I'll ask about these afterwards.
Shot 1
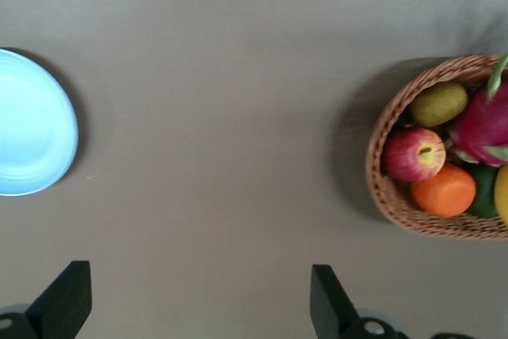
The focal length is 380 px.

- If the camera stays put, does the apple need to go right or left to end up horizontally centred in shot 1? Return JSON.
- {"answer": "left"}
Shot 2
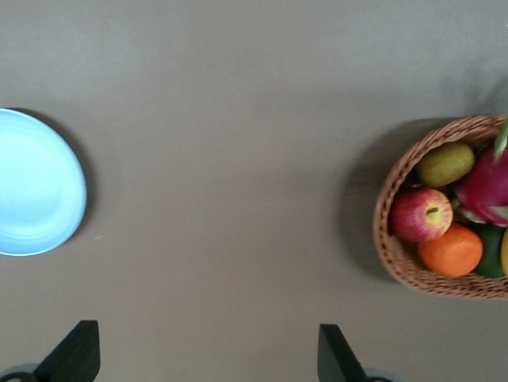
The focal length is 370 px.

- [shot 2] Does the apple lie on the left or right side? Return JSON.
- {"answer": "right"}
